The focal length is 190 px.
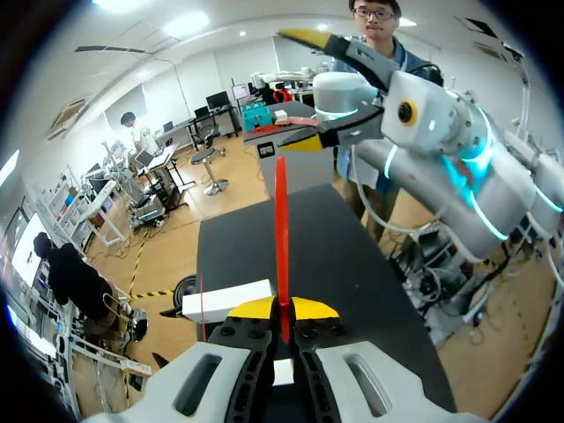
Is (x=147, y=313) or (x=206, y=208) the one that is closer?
(x=147, y=313)

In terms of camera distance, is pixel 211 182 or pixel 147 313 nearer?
pixel 147 313

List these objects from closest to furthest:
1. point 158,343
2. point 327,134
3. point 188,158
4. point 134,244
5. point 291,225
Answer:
point 327,134 → point 291,225 → point 158,343 → point 134,244 → point 188,158

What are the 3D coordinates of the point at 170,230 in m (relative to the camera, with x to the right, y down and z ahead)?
(-1.516, 0.167, 2.112)

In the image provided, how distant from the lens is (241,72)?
12.043 feet

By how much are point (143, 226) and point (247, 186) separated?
70.72 inches

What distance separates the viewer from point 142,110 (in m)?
3.418

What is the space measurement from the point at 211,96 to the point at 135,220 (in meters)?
3.228

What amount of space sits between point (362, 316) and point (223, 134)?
5.042 metres

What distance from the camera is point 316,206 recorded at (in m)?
0.821

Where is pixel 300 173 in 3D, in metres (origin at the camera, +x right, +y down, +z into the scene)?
(0.148, -0.477, 1.958)

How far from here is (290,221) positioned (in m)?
0.782

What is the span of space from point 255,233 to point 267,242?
0.254 feet

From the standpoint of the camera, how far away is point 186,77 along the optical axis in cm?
331.4

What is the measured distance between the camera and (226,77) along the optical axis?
12.039ft

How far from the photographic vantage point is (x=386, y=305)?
46.2 centimetres

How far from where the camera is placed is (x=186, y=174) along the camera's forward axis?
322.4cm

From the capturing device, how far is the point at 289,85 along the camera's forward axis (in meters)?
4.094

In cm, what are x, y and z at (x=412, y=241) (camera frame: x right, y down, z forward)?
(88.5, 16.3, 108.3)

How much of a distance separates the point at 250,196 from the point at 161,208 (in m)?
1.344

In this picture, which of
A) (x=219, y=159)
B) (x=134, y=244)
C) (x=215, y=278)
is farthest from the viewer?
(x=219, y=159)

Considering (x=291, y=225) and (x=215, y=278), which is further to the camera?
(x=291, y=225)

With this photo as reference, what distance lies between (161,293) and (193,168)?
8.767 feet
